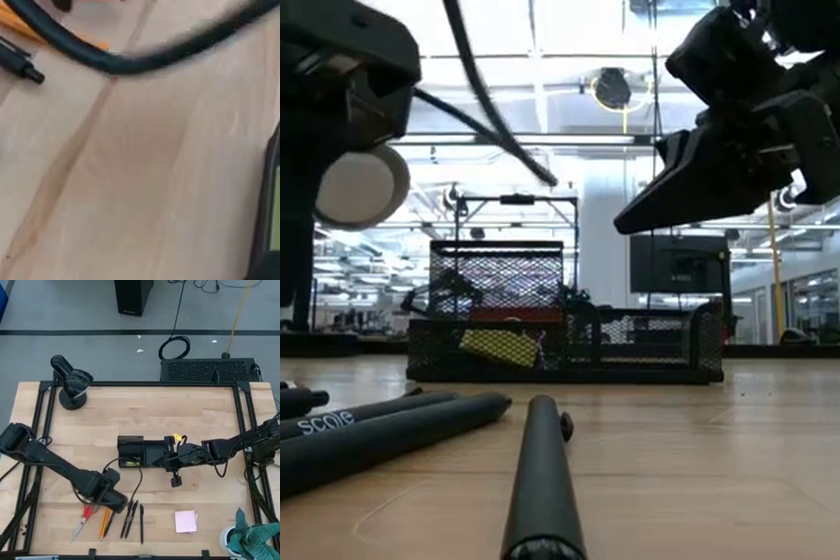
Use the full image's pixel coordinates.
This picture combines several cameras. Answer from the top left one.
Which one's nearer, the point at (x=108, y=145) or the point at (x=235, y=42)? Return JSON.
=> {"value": "point at (x=108, y=145)"}
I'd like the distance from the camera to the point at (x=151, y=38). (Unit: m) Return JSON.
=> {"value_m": 0.309}
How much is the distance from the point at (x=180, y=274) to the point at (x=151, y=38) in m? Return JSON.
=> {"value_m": 0.163}
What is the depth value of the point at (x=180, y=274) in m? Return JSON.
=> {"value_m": 0.203}
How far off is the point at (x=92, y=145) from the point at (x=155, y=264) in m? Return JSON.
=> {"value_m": 0.072}
